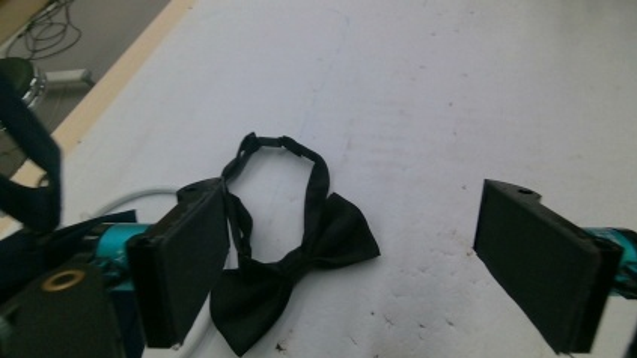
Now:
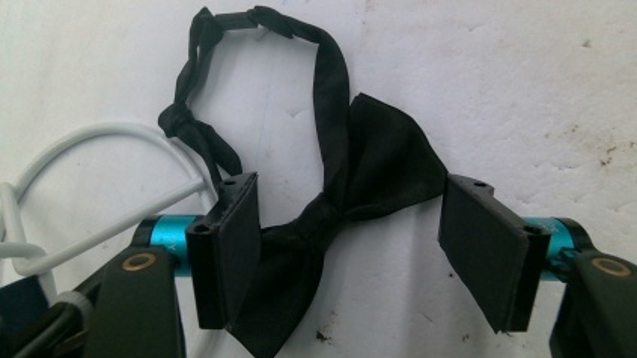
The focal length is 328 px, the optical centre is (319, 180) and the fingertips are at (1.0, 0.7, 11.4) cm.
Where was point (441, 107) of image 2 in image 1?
[381, 209]
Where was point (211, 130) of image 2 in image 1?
[238, 200]
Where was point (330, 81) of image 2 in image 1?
[317, 183]
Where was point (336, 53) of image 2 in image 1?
[324, 168]
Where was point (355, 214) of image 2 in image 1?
[317, 260]
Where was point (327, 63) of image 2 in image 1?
[317, 173]
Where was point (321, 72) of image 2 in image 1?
[313, 178]
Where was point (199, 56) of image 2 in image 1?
[241, 157]
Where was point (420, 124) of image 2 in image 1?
[366, 215]
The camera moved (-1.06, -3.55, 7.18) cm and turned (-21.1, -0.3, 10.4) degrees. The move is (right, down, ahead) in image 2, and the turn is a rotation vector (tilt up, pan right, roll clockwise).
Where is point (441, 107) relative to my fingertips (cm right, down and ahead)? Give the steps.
Match in image 1: (381, 209)
Lens distortion: small
Corrected for the turn = (381, 209) rotated by (21.1, 0.3, -10.4) degrees = (379, 74)
Disparity in x = 379 − 441 = -62 px
Pixels from centre = 379 − 319 = 60 px
Depth = (focal length × move right − pixels from centre × move ahead) / disparity = (328 × (-1.06) − 60 × 7.18) / (-62) = (-347.68 − 430.8) / (-62) = -778.48 / (-62) = 12.6 cm
Right of the camera = (x − centre x) × depth / focal length = (441 − 319) × 12.6 / 328 = 4.7 cm
Down from the camera = (y − centre y) × depth / focal length = (107 − 180) × 12.6 / 328 = -2.8 cm
From the fingertips = (right, down, depth) − fingertips = (4.7, -2.8, 12.6) − (1.0, 0.7, 11.4) = (3.7, -3.5, 1.2) cm
Between the fingers? no
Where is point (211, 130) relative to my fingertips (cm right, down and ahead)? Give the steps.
Match in image 1: (238, 200)
Lens distortion: small
Corrected for the turn = (238, 200) rotated by (21.1, 0.3, -10.4) degrees = (231, 92)
Disparity in y = 92 − 130 = -38 px
Pixels from centre = 92 − 180 = -88 px
Depth = (focal length × move down − pixels from centre × move ahead) / disparity = (328 × (-3.55) − (-88) × 7.18) / (-38) = (-1164.4 − (-631.84)) / (-38) = -532.56 / (-38) = 14.0 cm
Right of the camera = (x − centre x) × depth / focal length = (211 − 319) × 14.0 / 328 = -4.6 cm
Down from the camera = (y − centre y) × depth / focal length = (130 − 180) × 14.0 / 328 = -2.1 cm
From the fingertips = (right, down, depth) − fingertips = (-4.6, -2.1, 14.0) − (1.0, 0.7, 11.4) = (-5.6, -2.8, 2.6) cm
Between the fingers? no
